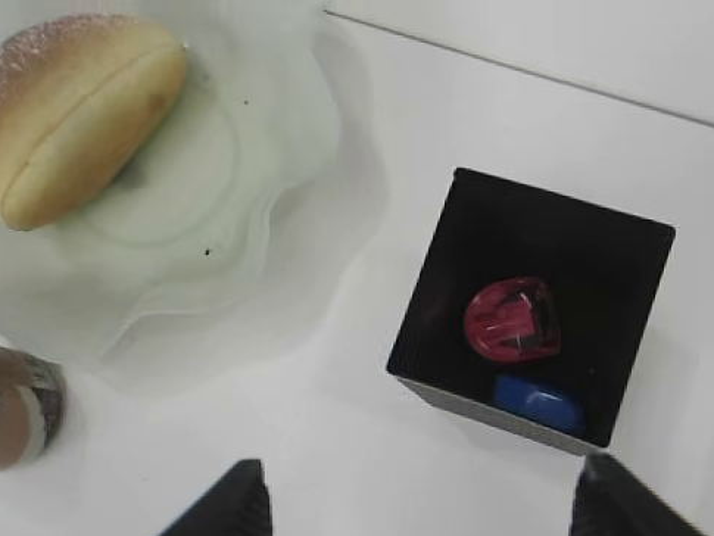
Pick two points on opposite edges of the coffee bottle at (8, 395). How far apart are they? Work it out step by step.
Physical span ≈ 5.5 cm
Opposite edges: (8, 346), (8, 467)
Apparent span = 467 − 346 = 121 px
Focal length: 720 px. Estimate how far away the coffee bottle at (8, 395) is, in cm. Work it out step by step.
Distance from the camera = focal length × physical span ÷ apparent span = 720 × 5.5 ÷ 121 = 32.7 cm
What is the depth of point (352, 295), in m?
0.35
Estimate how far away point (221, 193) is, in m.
0.37
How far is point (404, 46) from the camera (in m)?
0.37
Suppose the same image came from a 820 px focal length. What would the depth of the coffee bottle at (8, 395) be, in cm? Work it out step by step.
Distance from the camera = focal length × physical span ÷ apparent span = 820 × 5.5 ÷ 121 = 37.3 cm
